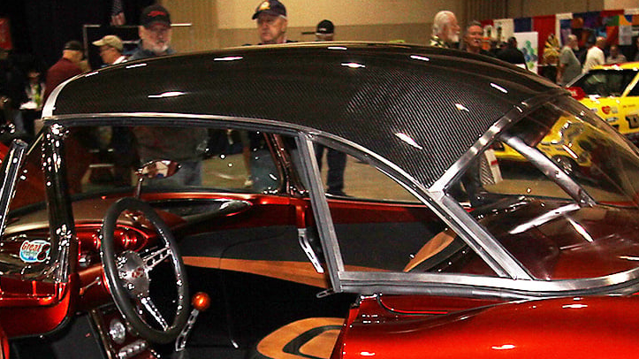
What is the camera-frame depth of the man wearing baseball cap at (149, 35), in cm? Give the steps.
Edges: (153, 4), (153, 57)
Real span across the line of sight ≈ 30.3 cm
Span in pixels = 57 - 4 = 53 px
Focal length ≈ 930 px
Distance = focal length * real span / span in pixels = 930 * 30.3 / 53 = 531.7 cm
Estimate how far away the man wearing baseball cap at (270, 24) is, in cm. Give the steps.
Edges: (270, 0), (270, 44)
Real span across the line of sight ≈ 26.8 cm
Span in pixels = 44 - 0 = 44 px
Distance = focal length * real span / span in pixels = 930 * 26.8 / 44 = 566.5 cm
